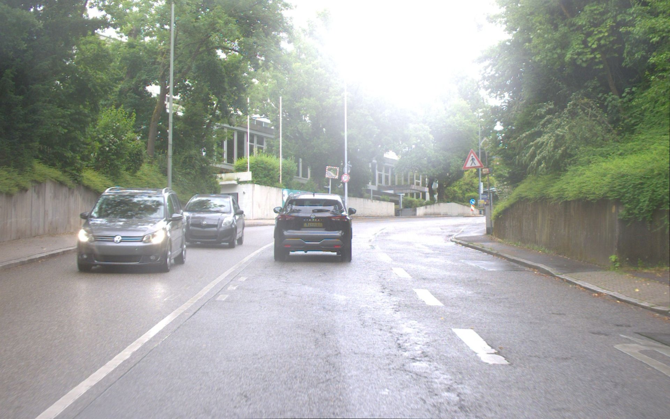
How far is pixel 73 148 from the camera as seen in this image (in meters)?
39.5

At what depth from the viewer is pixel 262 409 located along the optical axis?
827cm

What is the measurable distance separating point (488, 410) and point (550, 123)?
77.7 feet

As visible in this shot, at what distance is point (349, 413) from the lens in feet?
27.1

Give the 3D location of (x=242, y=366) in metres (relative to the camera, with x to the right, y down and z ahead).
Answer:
(-0.79, 1.40, 10.46)

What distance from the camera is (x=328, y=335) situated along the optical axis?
12768 millimetres

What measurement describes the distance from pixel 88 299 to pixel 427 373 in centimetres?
762

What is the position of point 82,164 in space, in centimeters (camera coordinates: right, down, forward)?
(-836, -134, 3996)

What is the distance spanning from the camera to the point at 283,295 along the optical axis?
17.4 m

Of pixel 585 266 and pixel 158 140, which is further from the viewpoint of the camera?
pixel 158 140

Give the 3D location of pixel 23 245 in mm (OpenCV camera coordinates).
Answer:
(-7181, 939, 27754)

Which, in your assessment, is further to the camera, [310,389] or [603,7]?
[603,7]

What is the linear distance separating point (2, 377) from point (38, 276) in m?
11.3

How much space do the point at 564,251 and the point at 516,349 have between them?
1871cm

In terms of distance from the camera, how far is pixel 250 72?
62211 mm

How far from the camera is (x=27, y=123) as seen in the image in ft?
108

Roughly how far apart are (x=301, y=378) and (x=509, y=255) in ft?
69.8

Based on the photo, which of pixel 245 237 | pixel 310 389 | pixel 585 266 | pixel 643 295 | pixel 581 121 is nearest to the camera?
pixel 310 389

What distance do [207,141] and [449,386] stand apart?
56469mm

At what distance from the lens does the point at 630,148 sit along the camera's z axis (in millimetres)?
27632

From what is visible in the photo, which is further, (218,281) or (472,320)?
(218,281)

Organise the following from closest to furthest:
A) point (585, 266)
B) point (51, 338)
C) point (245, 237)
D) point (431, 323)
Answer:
point (51, 338) → point (431, 323) → point (585, 266) → point (245, 237)

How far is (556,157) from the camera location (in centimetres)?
3029
